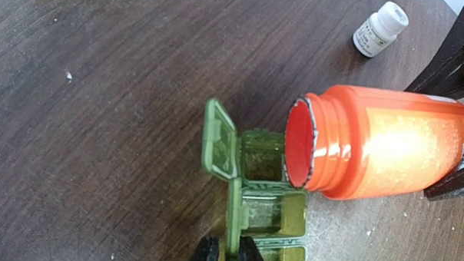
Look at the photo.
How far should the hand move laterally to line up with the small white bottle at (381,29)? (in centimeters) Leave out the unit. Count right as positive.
+12.6
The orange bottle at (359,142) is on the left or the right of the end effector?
right
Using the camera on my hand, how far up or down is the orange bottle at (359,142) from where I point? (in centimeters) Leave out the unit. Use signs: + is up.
+4.1
